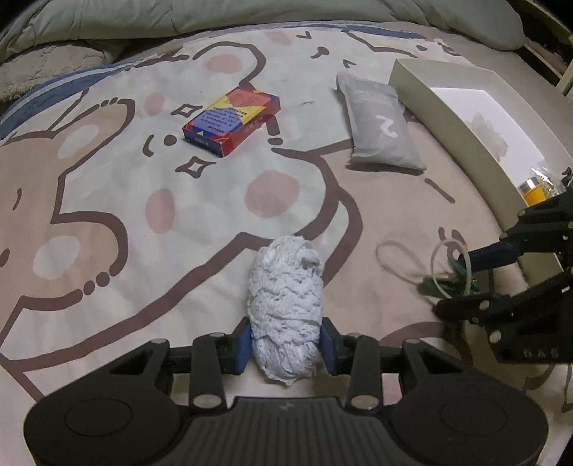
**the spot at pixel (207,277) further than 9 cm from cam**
yes

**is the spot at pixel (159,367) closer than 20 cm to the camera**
yes

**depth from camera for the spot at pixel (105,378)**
6 cm

